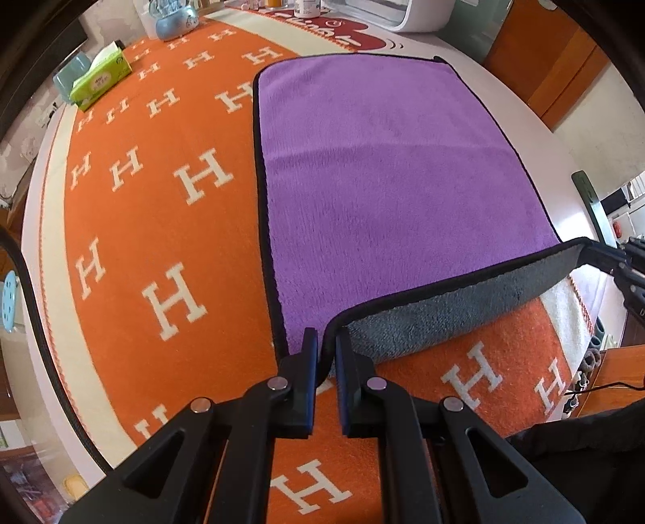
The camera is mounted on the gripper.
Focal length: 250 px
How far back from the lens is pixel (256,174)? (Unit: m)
0.181 metres.
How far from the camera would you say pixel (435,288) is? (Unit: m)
0.129 metres.
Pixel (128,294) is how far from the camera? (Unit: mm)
159 millimetres.
